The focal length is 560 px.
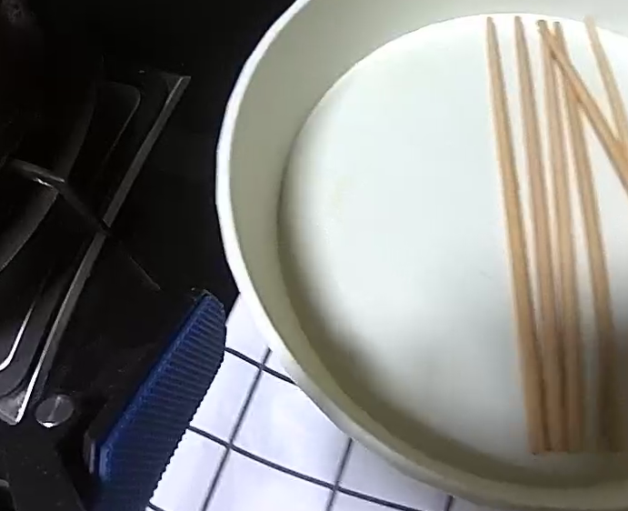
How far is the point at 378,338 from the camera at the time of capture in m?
0.229

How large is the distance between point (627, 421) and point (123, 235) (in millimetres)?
262

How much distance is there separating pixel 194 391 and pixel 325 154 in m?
0.185

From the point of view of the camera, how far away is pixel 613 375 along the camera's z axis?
20.7 cm

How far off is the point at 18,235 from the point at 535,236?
244mm

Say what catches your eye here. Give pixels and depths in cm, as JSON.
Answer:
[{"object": "white plate", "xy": [255, 191], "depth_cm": 23.6}]

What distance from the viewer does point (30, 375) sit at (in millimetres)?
262

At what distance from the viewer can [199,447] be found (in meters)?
0.227

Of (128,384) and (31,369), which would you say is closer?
(128,384)

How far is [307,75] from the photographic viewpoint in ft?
0.871

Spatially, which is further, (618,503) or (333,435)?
(333,435)

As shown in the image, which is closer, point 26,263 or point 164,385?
point 164,385

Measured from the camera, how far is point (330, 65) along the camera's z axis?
0.908ft

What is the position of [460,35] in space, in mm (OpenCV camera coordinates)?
(82, -126, 293)

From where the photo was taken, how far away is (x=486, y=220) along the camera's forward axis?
24.6 cm

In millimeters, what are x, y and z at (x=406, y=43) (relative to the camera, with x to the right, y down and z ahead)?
(50, -119, 294)

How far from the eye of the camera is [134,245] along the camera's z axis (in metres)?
0.292

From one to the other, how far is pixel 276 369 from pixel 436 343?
0.070 m
